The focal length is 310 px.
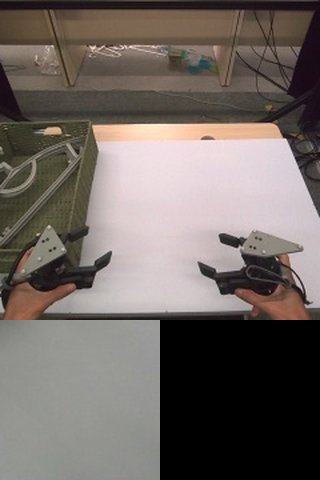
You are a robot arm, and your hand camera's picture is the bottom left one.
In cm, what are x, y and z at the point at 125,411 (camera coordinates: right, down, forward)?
(3.6, 0.9, 25.2)

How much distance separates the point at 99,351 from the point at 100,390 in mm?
57

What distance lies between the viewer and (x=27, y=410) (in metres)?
0.257

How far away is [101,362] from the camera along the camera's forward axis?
297mm

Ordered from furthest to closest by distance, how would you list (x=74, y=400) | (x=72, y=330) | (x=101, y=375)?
(x=72, y=330), (x=101, y=375), (x=74, y=400)

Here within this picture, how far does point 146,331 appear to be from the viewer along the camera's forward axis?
0.329 m

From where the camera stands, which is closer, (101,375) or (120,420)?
(120,420)

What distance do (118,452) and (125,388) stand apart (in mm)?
67

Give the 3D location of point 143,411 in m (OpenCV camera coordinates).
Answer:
(0.051, 0.009, 0.251)

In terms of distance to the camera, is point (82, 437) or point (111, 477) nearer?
point (111, 477)

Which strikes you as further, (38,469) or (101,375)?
(101,375)

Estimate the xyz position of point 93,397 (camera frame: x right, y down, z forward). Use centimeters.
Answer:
(1.1, -0.2, 26.4)

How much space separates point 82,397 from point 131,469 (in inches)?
3.05

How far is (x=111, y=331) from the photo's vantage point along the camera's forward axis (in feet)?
1.092

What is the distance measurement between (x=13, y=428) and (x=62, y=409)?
0.044 m

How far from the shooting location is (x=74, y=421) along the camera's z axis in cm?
24.7

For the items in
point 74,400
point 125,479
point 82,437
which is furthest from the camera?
point 74,400

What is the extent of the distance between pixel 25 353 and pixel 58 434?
0.373 ft

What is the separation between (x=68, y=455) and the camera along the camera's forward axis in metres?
0.225

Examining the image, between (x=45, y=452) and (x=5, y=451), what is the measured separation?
0.031 metres

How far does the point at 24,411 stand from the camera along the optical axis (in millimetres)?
256

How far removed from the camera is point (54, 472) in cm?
21.5

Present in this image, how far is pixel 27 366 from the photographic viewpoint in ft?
0.977
